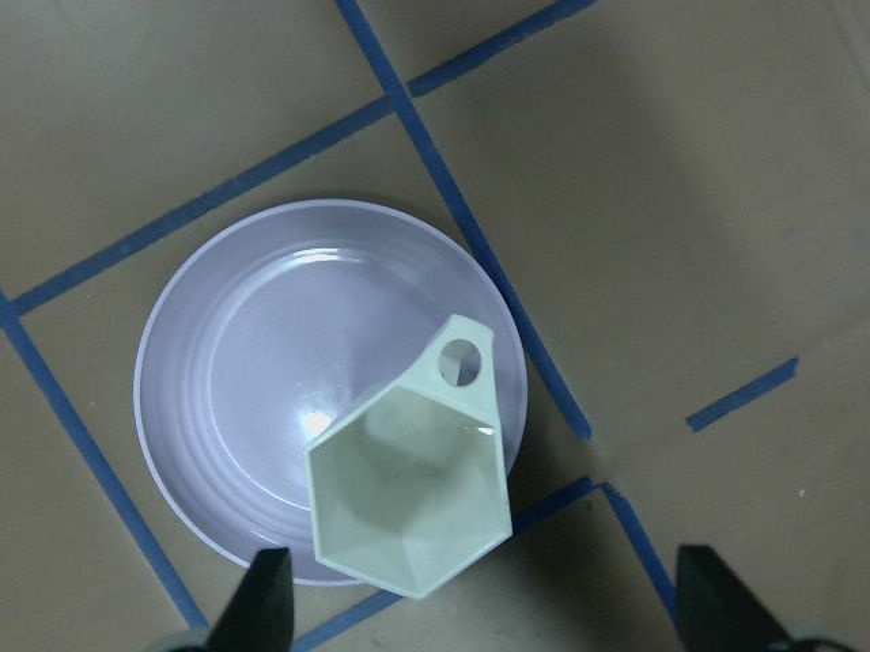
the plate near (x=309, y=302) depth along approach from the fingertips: 185 millimetres.
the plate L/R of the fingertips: Left.
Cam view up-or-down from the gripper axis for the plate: Up.
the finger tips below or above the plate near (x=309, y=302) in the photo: Below.
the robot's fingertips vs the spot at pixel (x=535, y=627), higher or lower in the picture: Higher.
